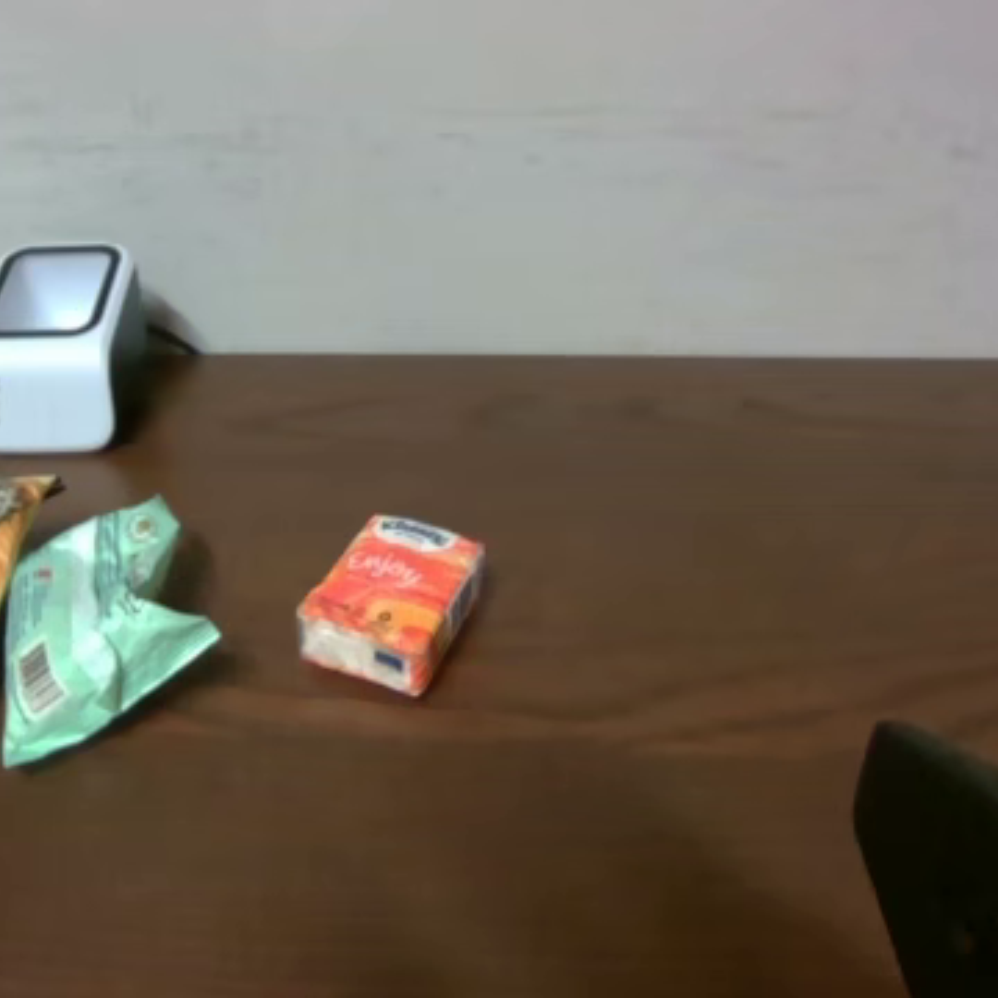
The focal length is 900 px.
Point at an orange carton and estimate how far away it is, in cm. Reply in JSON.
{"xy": [383, 611], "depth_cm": 33.0}
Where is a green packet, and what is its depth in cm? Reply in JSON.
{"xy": [101, 641], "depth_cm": 31.1}
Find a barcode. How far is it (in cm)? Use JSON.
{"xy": [40, 691], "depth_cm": 30.9}
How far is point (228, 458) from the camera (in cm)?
49.6
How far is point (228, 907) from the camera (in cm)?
26.4
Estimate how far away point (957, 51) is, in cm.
48.9
